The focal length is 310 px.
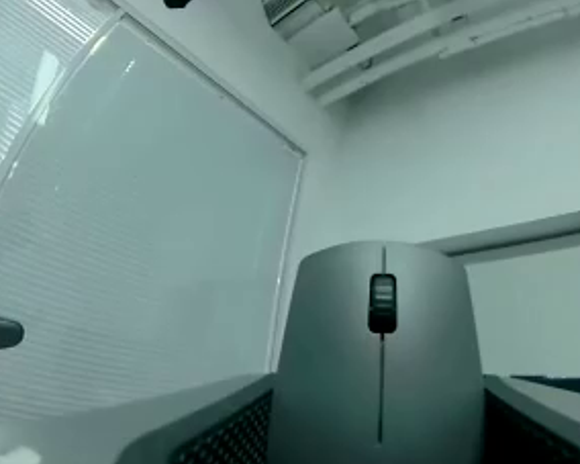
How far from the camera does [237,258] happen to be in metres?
1.40

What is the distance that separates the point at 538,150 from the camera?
3.331ft

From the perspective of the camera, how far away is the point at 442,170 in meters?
1.36

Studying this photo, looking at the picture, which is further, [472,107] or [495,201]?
[472,107]

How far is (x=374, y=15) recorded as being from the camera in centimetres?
167.9

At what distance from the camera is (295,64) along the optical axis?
1.85m

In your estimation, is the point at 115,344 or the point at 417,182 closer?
the point at 115,344

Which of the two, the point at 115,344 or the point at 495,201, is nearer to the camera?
the point at 115,344

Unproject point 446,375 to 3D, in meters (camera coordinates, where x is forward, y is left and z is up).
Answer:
(0.086, -0.048, -0.048)

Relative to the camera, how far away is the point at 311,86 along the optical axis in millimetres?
1835

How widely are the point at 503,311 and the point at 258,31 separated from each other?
1.96m

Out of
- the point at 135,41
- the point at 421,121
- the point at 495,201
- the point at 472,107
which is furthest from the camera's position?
the point at 421,121

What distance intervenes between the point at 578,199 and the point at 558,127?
0.38 meters

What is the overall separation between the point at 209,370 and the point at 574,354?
4.644 ft

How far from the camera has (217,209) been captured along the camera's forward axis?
1.38m

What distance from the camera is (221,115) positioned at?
4.786ft

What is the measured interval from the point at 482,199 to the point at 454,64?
40.83 inches

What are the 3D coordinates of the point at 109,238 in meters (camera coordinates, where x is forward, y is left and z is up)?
(1.064, 0.629, -0.020)

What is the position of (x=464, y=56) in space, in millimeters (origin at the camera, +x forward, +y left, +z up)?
(1558, -1026, 1128)

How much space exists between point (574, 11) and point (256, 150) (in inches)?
68.94

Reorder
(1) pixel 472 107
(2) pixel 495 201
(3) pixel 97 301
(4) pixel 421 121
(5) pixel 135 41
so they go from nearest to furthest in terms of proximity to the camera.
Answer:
1. (3) pixel 97 301
2. (2) pixel 495 201
3. (5) pixel 135 41
4. (1) pixel 472 107
5. (4) pixel 421 121

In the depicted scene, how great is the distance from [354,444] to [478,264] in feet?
4.52

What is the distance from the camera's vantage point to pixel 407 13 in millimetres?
1615
